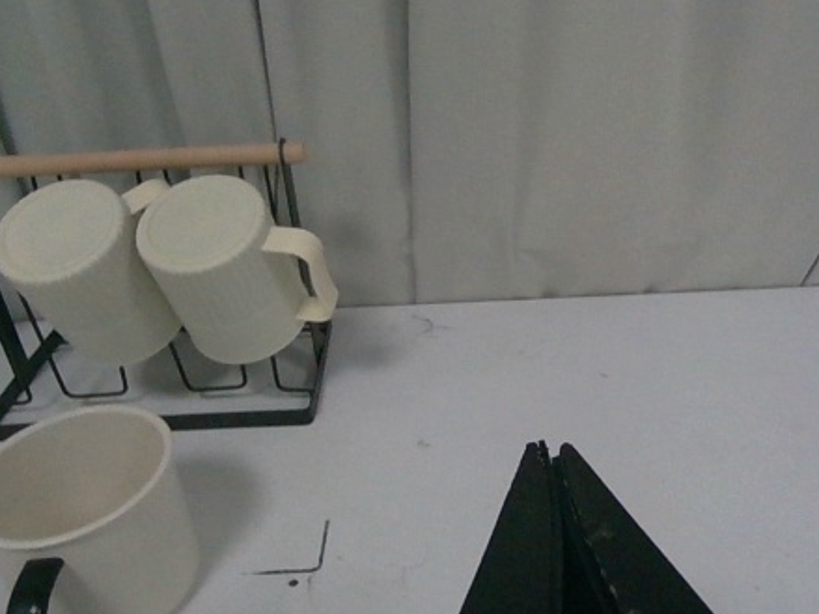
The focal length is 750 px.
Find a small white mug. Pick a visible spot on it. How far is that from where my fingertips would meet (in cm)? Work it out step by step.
Where the fingertips would meet: pixel (518, 457), depth ≈ 10.0 cm
Small white mug: pixel (62, 245), depth ≈ 40.7 cm
Forward = object depth - fingertip depth = 40.7 - 10.0 = 30.7 cm
Right of the fingertips ≈ -22.7 cm
Down from the fingertips ≈ -4.7 cm
Total distance = sqrt(forward^2 + right^2 + down^2) = sqrt(30.7^2 + (-22.7)^2 + (-4.7)^2) = 38.5 cm
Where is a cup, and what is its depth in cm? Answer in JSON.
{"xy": [45, 514], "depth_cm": 37.0}
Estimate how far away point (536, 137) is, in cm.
53.4
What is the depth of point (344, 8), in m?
0.47
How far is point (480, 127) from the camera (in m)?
0.52
